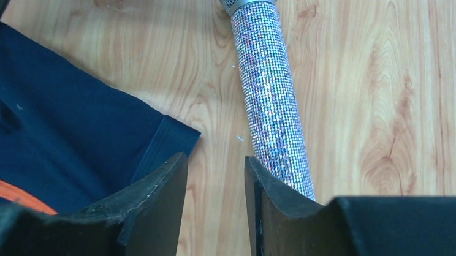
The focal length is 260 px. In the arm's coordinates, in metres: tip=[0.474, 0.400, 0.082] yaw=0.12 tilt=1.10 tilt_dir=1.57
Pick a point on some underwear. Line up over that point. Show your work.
Underwear: pixel (68, 138)
Spot straight below the gripper: (200, 168)
Gap right in the image ≈ -0.098 m
Gap up in the image ≈ 0.020 m
Image right, in the arm's axes = (cos(yaw), sin(yaw)) = (cos(0.12), sin(0.12)) = (0.993, 0.120)
Image up, in the arm's axes = (-sin(yaw), cos(yaw)) = (-0.120, 0.993)
Move = gap right × image right + gap up × image up = -0.098 × (0.993, 0.120) + 0.020 × (-0.120, 0.993) = (-0.100, 0.008) m
New position = tip + move = (0.474, 0.400) + (-0.100, 0.008) = (0.374, 0.408) m
Length of the move = √((-0.100)² + 0.008²) = 0.100 m
Lined up already (within 0.02 m)? 0.100 ≥ 0.02, so no
